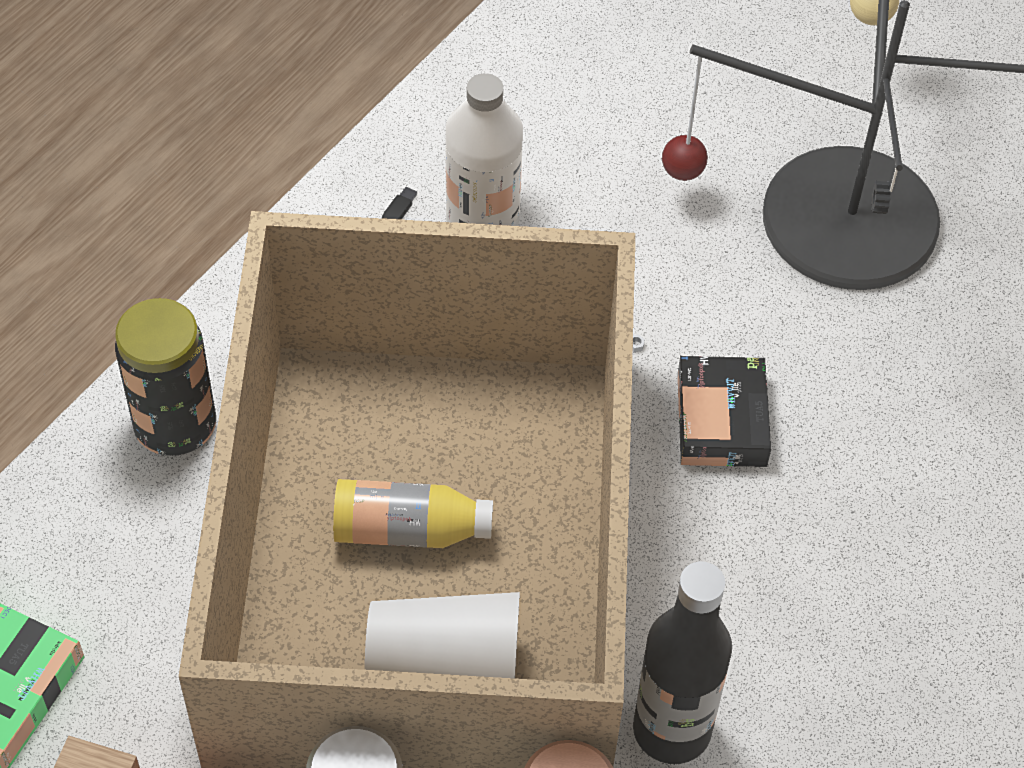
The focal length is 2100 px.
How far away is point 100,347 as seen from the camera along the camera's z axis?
8.208 feet

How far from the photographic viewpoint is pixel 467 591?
1.640 metres

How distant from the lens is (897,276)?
1810mm

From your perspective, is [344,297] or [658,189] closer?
[344,297]

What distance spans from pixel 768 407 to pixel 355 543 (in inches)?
13.95

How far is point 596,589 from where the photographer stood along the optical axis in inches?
64.71

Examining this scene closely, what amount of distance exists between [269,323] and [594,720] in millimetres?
449

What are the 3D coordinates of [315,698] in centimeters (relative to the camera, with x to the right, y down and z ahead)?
(-13.4, 21.4, 142.8)

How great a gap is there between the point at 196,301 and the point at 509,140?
0.996ft

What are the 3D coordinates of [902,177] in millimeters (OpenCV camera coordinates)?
(348, -184, 1869)

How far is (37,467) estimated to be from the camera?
1.697 metres

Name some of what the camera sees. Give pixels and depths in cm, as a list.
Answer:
- box (723, 411): 170.9 cm
- bottle (407, 514): 162.4 cm

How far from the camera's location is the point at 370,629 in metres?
1.536

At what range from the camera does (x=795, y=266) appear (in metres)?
1.820

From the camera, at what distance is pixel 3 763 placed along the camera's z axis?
1537 millimetres

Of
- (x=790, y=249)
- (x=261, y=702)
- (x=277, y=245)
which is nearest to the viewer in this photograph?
(x=261, y=702)

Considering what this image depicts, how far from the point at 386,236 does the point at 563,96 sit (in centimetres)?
36.8

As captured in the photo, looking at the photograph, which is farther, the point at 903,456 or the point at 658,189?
the point at 658,189
